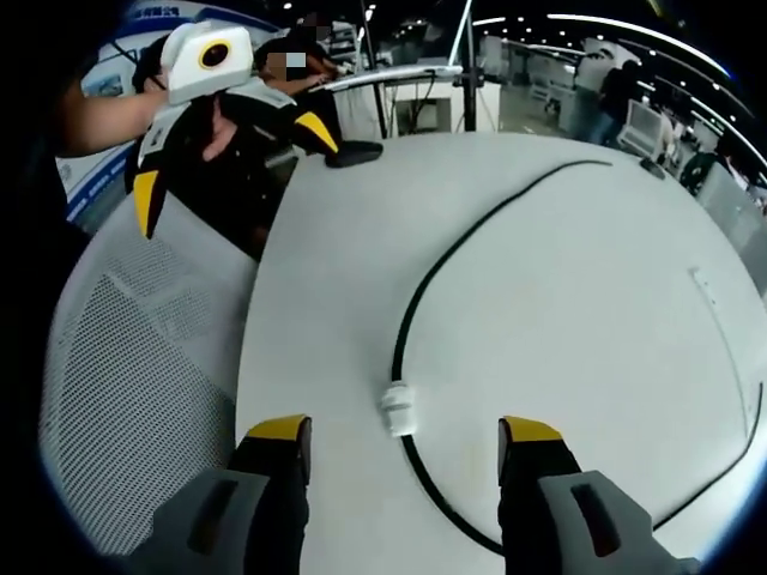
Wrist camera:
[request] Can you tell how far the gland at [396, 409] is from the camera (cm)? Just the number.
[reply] 13.7
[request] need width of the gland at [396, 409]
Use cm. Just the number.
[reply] 1.8
